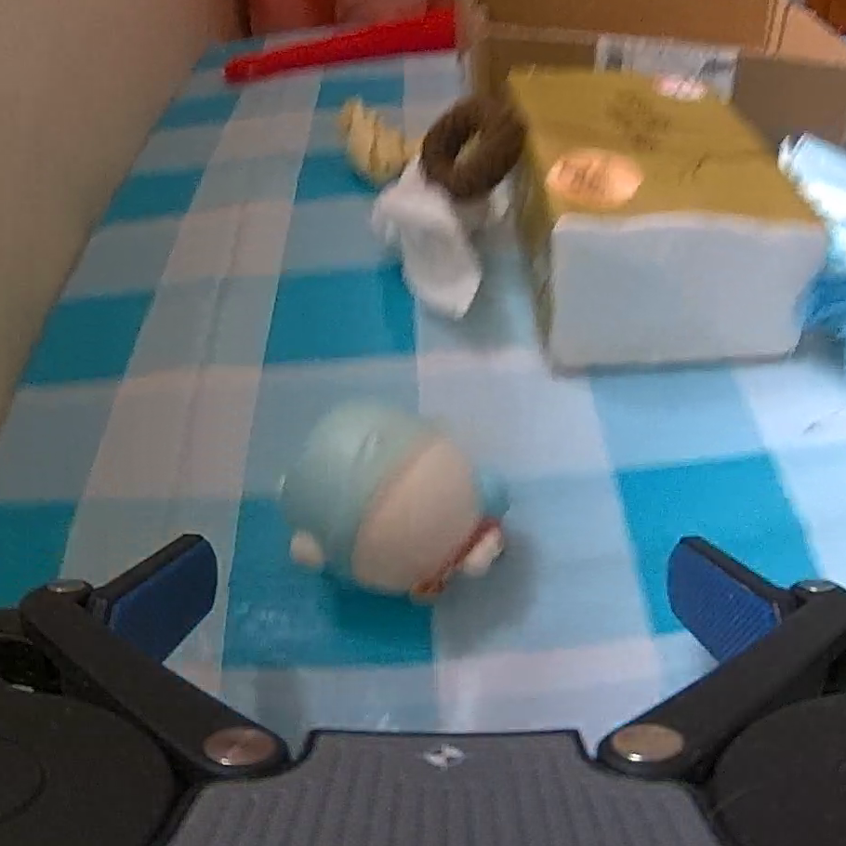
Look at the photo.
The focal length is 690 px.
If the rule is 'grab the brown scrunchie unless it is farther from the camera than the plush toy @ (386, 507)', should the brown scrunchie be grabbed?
no

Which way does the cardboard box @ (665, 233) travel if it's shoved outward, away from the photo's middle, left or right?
right

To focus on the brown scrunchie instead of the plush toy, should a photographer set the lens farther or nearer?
farther

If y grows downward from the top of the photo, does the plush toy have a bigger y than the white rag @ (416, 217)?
yes

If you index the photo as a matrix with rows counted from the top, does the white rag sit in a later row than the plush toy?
no

